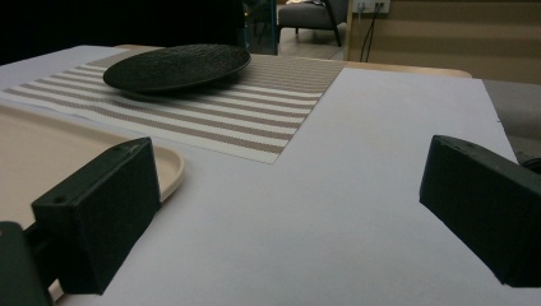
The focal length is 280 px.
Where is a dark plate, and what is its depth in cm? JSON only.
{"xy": [175, 68], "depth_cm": 43.5}
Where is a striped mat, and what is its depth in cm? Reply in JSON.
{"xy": [255, 115], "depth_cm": 30.6}
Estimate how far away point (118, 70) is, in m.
0.411
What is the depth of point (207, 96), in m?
0.359
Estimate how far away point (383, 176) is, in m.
0.211
